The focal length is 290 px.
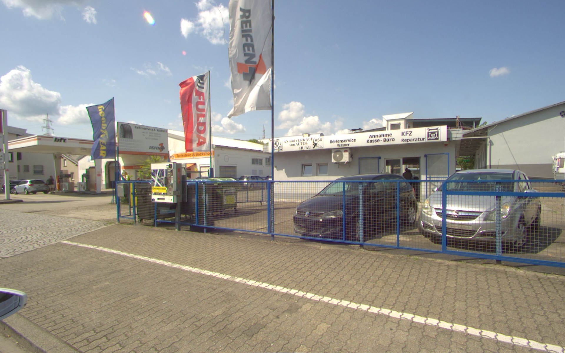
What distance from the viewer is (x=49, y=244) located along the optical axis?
6.48 meters

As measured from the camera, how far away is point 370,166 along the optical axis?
14.4 m

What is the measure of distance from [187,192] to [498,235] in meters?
6.86

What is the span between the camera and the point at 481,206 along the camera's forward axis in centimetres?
514

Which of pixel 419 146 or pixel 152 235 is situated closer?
pixel 152 235

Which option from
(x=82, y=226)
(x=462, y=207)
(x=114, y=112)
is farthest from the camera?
(x=114, y=112)

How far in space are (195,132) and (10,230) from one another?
695cm

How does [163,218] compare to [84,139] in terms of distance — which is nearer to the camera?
[163,218]

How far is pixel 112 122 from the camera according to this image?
1714 cm

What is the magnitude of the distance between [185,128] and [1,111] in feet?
55.9

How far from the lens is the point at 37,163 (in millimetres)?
48747

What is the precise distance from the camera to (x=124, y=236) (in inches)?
276

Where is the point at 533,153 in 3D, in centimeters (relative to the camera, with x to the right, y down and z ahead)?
(2257, -245, 2606)

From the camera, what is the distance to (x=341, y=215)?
552 centimetres

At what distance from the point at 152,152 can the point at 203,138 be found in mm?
2849

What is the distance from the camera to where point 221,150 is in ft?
101

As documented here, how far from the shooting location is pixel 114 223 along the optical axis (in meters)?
9.37

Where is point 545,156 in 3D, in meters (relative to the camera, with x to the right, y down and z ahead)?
(23.30, -2.15, 25.60)

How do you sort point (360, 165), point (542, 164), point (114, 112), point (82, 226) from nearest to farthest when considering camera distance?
1. point (82, 226)
2. point (360, 165)
3. point (114, 112)
4. point (542, 164)

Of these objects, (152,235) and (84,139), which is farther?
(84,139)

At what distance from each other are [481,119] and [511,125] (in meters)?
46.5

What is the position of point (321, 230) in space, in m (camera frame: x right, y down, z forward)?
(0.83, 1.00, 6.20)

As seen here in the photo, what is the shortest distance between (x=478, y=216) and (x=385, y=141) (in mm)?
8721
